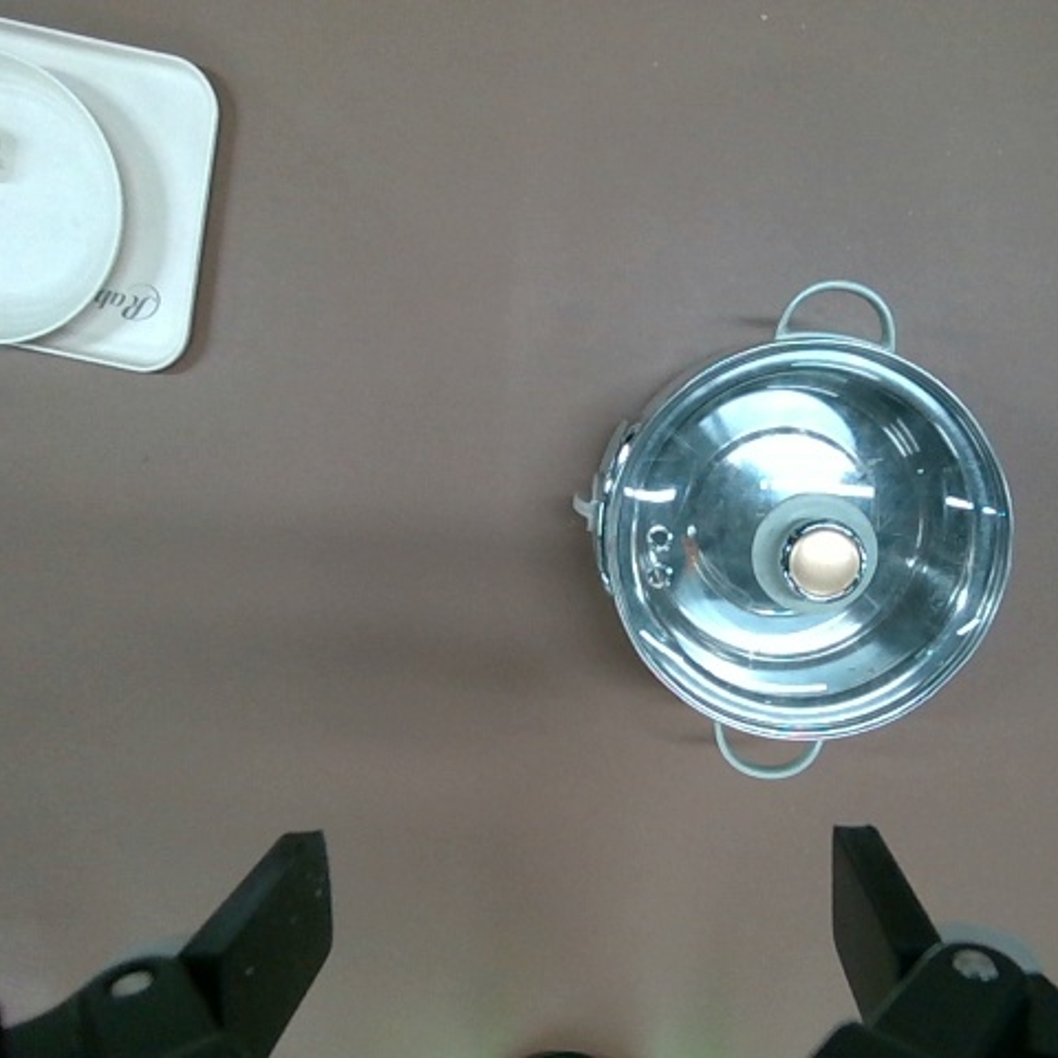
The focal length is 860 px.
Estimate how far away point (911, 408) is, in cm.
51.8
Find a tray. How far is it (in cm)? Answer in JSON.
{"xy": [150, 100], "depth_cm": 60.0}
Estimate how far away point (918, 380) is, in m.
0.502
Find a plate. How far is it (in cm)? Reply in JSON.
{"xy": [23, 241], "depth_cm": 61.5}
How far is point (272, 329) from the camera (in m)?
0.624
